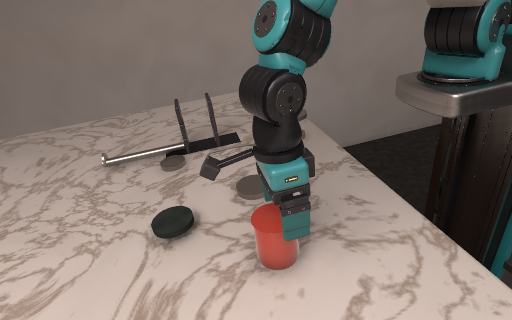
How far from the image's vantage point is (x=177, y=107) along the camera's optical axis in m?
0.895

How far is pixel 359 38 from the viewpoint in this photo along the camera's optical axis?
2297 mm

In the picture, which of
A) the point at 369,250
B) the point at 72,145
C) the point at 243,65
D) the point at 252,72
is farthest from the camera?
the point at 243,65

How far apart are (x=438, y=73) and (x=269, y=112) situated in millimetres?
467

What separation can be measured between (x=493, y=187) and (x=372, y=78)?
1925 millimetres

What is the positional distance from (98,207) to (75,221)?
6.0 centimetres

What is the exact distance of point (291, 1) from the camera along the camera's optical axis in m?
0.319

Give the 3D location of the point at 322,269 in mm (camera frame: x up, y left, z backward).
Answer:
(-189, -115, -517)

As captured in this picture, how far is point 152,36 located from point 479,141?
187.3 centimetres

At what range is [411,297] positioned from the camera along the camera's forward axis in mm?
453

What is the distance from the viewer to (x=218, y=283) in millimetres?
520

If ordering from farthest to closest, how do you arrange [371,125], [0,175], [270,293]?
[371,125] > [0,175] > [270,293]

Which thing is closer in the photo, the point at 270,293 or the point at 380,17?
the point at 270,293

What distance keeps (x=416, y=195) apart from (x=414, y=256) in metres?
1.709

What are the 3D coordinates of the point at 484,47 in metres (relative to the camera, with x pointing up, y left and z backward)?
(0.197, -0.399, -0.524)

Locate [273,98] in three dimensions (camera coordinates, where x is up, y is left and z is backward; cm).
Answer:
(7.0, -2.0, -34.2)

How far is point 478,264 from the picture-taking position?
48.7cm

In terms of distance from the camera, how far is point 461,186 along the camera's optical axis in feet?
2.768

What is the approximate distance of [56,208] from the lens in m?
0.793

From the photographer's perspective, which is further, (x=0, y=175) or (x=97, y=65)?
(x=97, y=65)

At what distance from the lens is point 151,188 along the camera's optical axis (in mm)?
819

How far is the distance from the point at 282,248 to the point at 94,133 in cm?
107.5

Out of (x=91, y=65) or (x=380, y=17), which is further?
(x=380, y=17)
